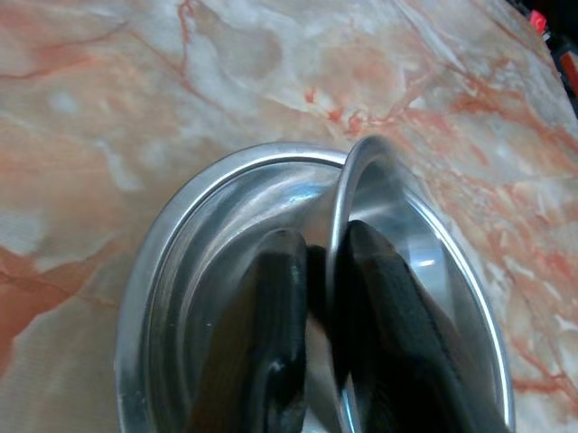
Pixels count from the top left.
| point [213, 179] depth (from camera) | 0.177 m |
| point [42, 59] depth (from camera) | 0.172 m |
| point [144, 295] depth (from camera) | 0.145 m |
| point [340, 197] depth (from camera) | 0.097 m |
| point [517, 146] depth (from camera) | 0.402 m |
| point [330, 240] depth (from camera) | 0.089 m |
